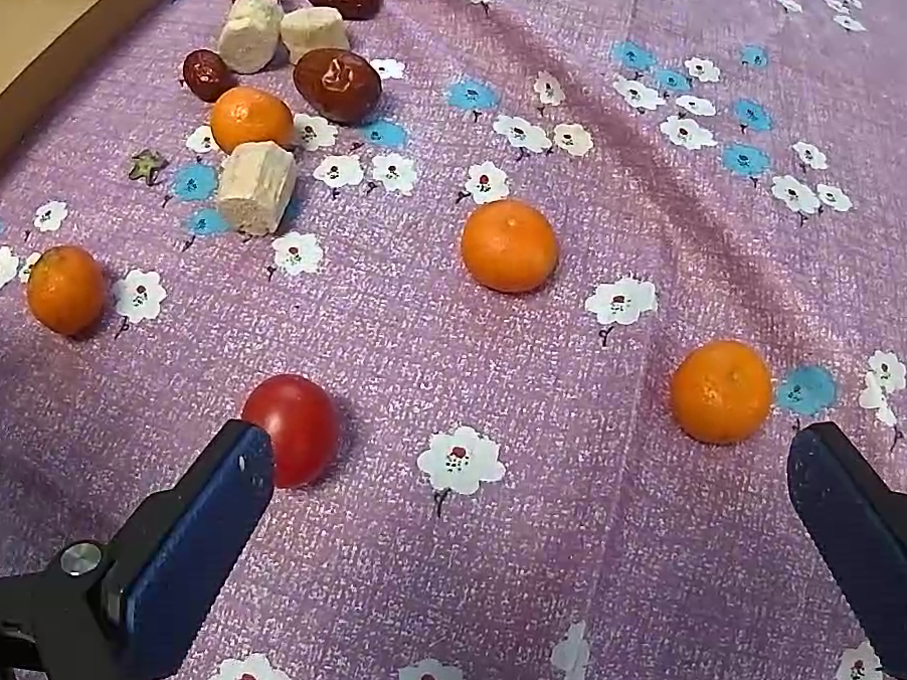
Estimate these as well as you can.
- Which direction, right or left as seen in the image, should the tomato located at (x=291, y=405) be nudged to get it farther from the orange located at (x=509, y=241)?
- left
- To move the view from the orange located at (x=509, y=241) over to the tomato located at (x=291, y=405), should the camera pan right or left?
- left
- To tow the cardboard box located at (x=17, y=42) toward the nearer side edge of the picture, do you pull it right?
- no
